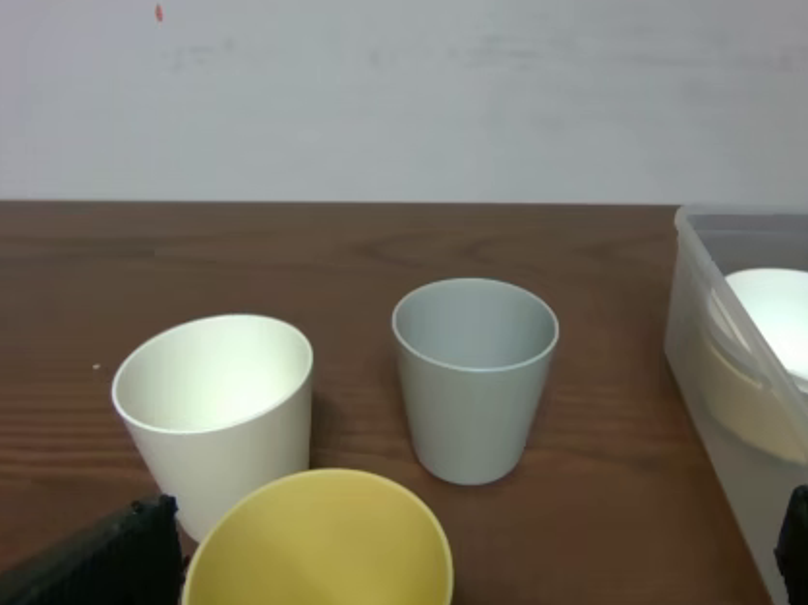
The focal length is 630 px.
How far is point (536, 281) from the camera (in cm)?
48.9
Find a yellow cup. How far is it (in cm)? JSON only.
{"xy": [319, 569], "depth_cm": 22.7}
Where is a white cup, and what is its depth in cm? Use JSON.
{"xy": [213, 383], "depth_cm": 29.3}
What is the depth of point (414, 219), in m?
0.575
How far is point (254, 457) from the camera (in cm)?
24.6
